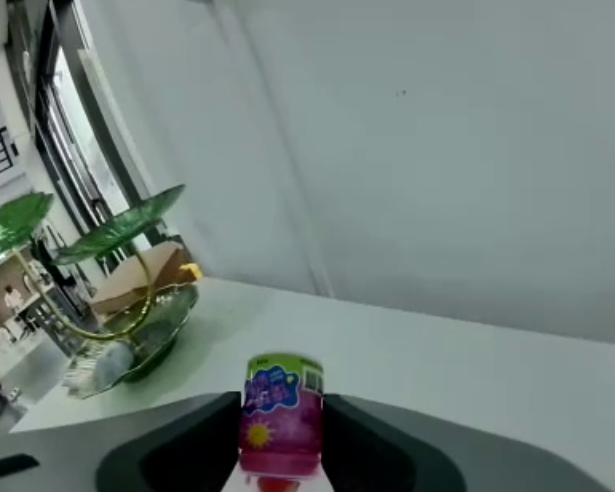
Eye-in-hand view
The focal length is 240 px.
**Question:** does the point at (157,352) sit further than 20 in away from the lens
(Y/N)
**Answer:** N

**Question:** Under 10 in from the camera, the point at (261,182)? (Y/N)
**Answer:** N

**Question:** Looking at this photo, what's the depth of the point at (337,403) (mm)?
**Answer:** About 79 mm from the camera.

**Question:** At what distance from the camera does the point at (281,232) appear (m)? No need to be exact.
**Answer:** About 0.43 m.

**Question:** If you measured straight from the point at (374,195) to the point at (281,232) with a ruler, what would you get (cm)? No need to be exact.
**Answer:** approx 18 cm

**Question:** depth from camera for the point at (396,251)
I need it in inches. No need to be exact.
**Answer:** That's 13 in.

